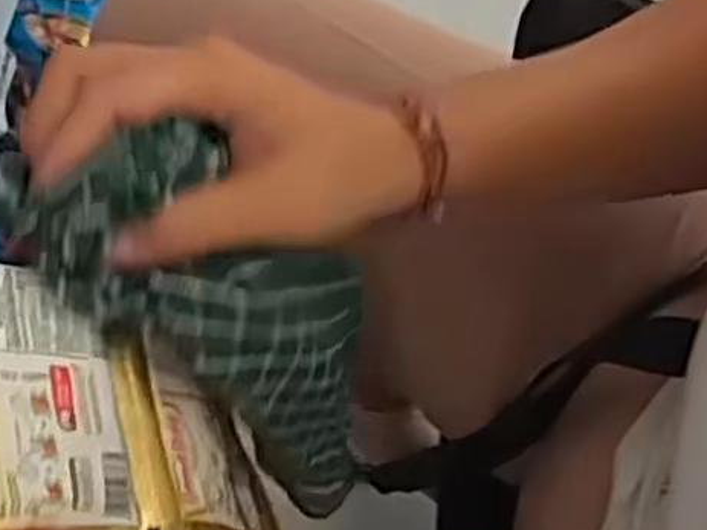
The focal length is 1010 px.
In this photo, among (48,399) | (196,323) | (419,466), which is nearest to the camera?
(48,399)

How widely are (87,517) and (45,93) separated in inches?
5.35

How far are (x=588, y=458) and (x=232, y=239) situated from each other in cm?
23.5

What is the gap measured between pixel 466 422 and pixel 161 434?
0.297 meters

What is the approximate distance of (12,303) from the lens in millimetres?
277

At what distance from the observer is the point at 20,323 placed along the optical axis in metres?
0.277

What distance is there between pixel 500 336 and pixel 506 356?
0.45 inches

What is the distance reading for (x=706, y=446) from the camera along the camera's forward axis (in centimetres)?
32.6

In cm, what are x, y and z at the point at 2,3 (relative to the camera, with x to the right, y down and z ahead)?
(-18.0, -13.3, 51.1)

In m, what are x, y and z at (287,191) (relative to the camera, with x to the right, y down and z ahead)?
(-0.021, -0.022, 0.321)

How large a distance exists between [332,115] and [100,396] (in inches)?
4.76

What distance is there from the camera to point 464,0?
183.6cm

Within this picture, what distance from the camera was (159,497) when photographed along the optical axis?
296 millimetres

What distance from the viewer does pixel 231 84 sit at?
32.8 centimetres

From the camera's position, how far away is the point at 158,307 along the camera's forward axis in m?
0.305

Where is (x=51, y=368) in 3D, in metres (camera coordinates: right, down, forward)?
(-0.086, 0.029, 0.279)

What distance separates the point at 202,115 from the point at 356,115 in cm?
5.3

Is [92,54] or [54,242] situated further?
[92,54]

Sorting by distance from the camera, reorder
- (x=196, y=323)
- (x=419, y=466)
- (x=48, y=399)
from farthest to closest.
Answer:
(x=419, y=466), (x=196, y=323), (x=48, y=399)

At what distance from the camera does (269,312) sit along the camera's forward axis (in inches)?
12.77

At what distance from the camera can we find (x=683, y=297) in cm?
51.1

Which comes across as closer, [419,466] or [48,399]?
[48,399]

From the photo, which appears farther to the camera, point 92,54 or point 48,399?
point 92,54
